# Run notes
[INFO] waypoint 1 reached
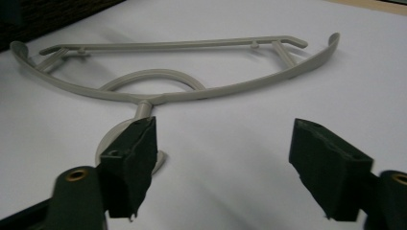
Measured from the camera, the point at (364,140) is 17.2 cm away.
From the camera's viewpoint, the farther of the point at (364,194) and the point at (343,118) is the point at (343,118).
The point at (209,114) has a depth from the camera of 20.4 cm.
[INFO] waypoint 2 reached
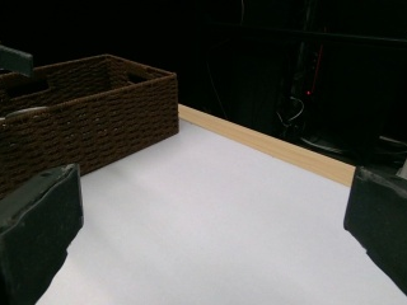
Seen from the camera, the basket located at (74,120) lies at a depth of 39.3 cm.
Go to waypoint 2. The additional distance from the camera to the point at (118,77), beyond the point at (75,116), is 24.3 cm.
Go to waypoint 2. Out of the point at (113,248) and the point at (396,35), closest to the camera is the point at (113,248).
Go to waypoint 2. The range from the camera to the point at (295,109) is 176.7 cm.
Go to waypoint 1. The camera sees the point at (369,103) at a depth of 19.6 cm.
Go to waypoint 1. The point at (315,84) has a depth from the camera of 21.9 cm.
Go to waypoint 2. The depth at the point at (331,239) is 33.5 cm.
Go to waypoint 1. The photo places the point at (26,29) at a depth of 32.3 cm.
